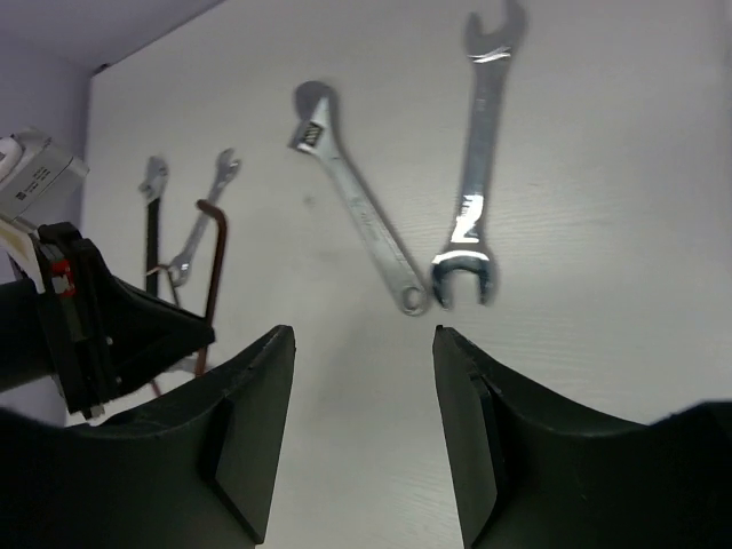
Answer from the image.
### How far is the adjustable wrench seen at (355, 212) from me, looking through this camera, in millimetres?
Around 380 millimetres

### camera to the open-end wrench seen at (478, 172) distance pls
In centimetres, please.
Around 32.3 centimetres

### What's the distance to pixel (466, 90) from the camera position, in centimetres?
Around 33.5 centimetres

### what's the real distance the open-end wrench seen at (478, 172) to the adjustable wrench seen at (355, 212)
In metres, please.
Around 0.108 metres

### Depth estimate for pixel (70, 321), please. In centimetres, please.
Around 23.1 centimetres

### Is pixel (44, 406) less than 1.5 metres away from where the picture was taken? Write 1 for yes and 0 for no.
1

